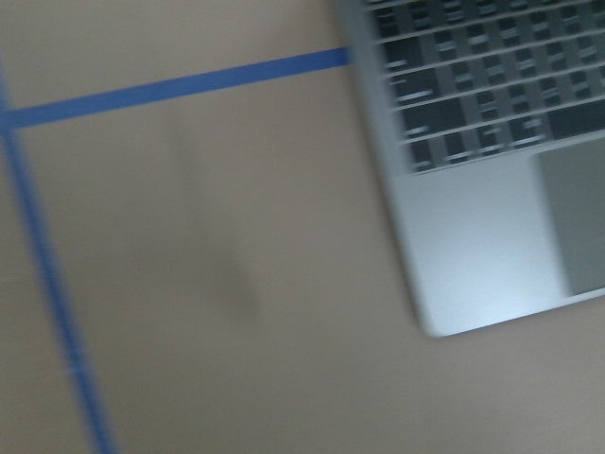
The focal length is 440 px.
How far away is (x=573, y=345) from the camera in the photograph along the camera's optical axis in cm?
26.8

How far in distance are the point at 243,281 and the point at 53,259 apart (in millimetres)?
103

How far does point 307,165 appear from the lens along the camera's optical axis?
0.25 meters

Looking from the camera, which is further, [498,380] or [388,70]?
[498,380]

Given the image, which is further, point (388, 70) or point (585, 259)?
point (585, 259)

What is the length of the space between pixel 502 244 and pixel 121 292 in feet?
0.71

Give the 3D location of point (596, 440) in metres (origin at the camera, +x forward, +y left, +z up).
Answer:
(0.274, -0.185, -0.133)

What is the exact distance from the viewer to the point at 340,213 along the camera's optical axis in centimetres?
24.9

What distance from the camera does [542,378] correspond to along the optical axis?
0.27m

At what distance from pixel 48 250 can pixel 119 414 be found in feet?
0.33

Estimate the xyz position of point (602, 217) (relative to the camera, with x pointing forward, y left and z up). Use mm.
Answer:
(257, -177, 7)

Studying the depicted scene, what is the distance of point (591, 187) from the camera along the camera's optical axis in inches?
10.05

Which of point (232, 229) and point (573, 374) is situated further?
point (573, 374)

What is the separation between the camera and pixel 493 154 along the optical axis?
24.7cm

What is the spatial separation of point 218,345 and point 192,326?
0.72 inches

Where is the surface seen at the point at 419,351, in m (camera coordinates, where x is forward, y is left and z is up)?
(0.258, -0.069, -0.072)

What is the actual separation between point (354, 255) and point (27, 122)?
191mm

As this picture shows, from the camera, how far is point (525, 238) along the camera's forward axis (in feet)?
0.83

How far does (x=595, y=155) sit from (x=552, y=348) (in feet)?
0.39

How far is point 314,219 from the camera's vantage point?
0.25 metres

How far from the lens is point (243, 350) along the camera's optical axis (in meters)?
0.25
